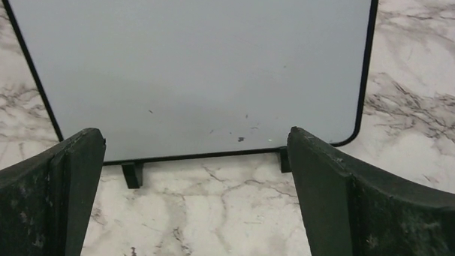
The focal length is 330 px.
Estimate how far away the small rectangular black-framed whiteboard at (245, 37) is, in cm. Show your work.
Actual size ≈ 29.6 cm
Opposite edges: (27, 60), (374, 25)
Apparent size = √((374 - 27)² + (60 - 25)²) = 349 px
Depth = focal length × actual size / apparent size = 330 × 29.6 / 349 = 28.0 cm
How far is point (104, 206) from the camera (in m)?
0.34
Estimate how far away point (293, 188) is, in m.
0.34
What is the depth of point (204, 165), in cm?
35.6
